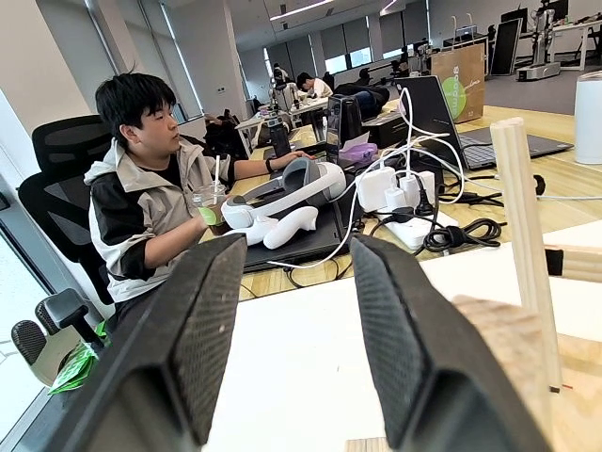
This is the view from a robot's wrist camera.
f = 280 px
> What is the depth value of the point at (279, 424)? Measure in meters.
around 0.292 meters
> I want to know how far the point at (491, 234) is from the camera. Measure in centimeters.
around 46.7 centimeters
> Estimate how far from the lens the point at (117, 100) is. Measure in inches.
around 32.2 inches
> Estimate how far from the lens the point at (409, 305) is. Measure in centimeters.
around 6.1 centimeters
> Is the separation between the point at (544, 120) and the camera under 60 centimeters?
no
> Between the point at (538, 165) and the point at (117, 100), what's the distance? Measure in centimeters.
around 109.7 centimeters
